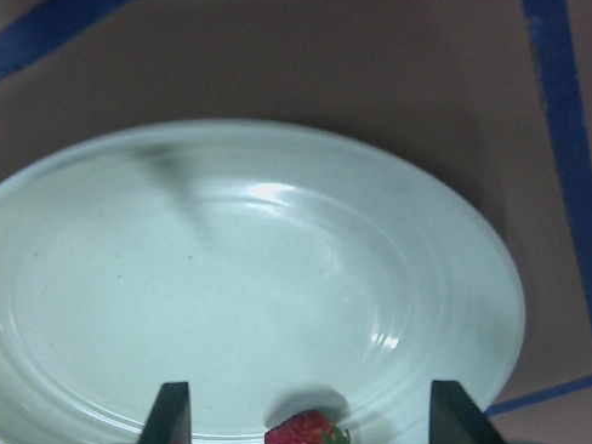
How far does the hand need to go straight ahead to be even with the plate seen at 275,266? About 34 mm.
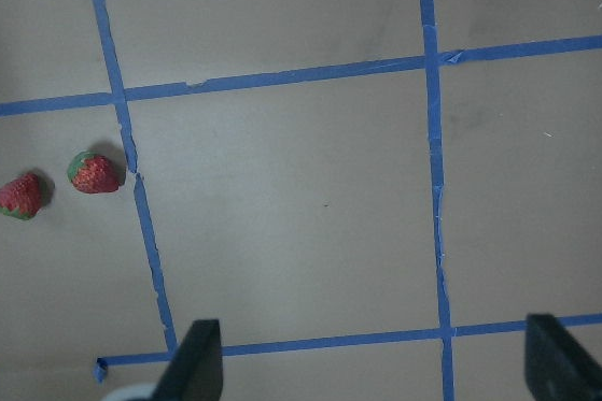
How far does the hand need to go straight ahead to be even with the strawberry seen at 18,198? About 220 mm.
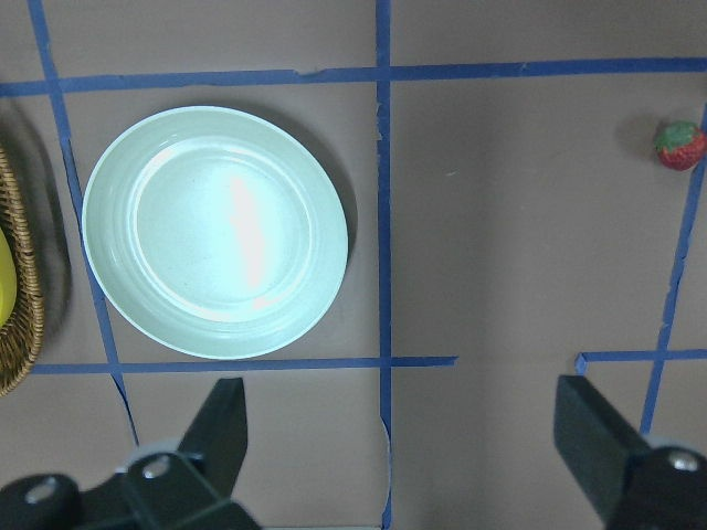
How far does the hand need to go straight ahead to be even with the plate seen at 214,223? About 246 mm.
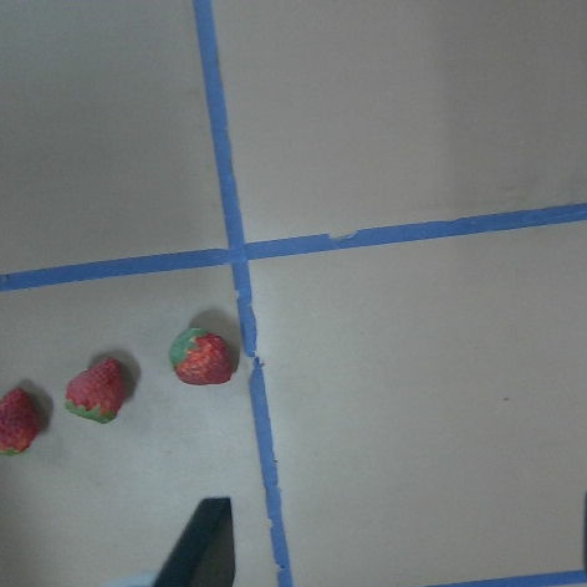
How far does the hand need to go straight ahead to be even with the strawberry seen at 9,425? About 163 mm.
